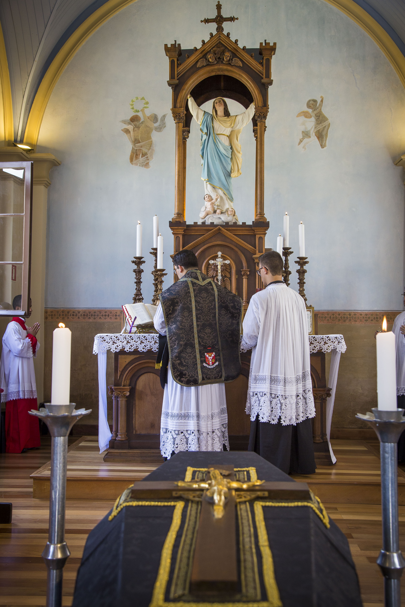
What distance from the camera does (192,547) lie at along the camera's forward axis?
3.83ft

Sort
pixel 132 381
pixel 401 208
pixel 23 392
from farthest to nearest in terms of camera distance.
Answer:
pixel 401 208 > pixel 23 392 > pixel 132 381

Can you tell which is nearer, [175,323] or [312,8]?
[175,323]

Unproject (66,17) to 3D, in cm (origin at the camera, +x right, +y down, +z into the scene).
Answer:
(-194, -408, 694)

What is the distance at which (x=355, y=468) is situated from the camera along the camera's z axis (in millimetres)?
4305

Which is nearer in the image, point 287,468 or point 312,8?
point 287,468

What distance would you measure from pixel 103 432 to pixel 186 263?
6.20 feet

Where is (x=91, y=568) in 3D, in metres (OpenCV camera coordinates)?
(-0.29, 0.69, 1.26)

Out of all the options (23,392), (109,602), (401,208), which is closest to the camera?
(109,602)

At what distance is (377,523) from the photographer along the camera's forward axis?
3482 mm

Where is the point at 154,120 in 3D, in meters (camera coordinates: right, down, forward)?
(-0.71, -2.72, 7.23)

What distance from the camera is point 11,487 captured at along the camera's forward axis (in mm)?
4328

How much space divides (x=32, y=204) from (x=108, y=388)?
2.65m

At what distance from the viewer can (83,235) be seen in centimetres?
714

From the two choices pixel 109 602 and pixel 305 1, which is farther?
pixel 305 1

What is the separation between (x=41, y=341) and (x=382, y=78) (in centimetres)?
620

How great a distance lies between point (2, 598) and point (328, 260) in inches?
224

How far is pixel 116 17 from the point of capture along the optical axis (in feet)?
24.0

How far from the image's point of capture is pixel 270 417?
12.3 ft

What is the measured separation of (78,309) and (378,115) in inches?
202

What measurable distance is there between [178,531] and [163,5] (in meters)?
7.91

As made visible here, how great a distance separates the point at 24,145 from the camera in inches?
269

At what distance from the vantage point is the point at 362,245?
22.6 feet
